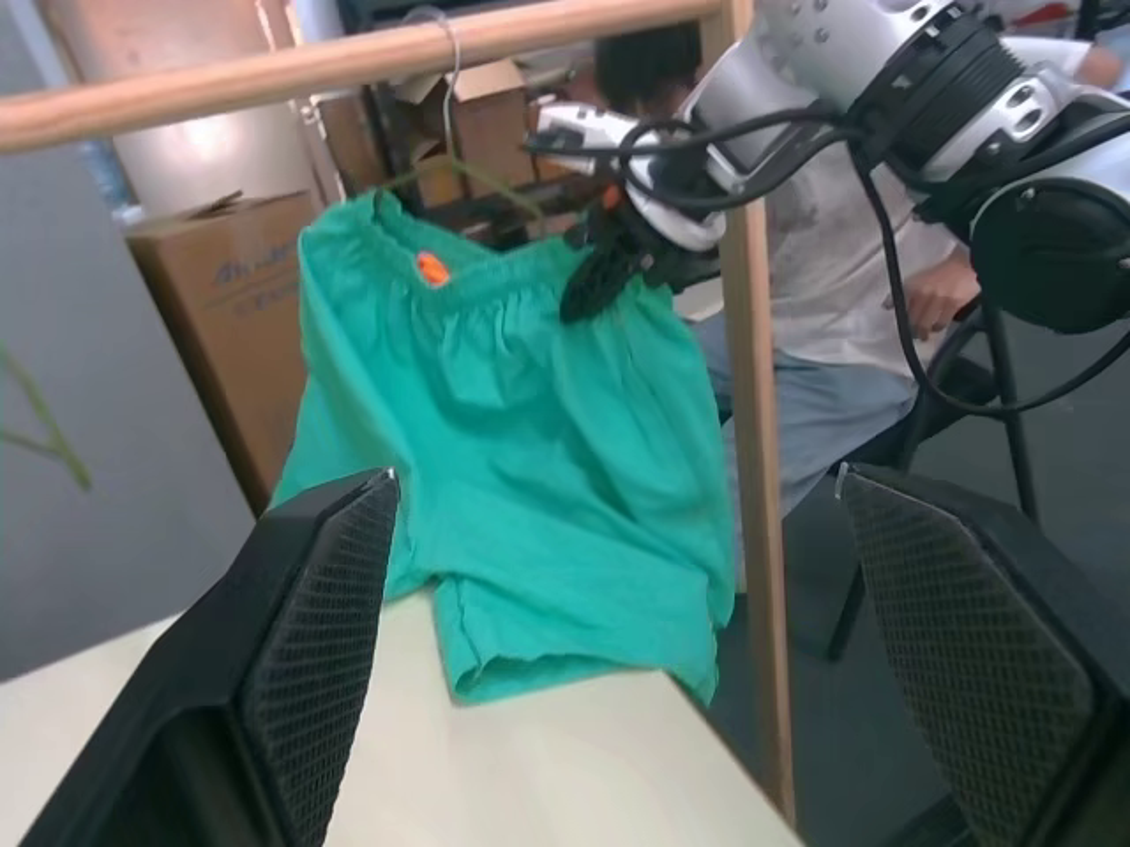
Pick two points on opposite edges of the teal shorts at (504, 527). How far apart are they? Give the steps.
Physical size ~ 27.0 cm
Edge pixels: (486, 701), (535, 243)
Size in the image = sqrt((535 - 486)**2 + (701 - 243)**2) = 461 px
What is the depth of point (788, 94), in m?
0.32
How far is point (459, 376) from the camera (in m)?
0.45
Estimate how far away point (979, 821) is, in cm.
7.3
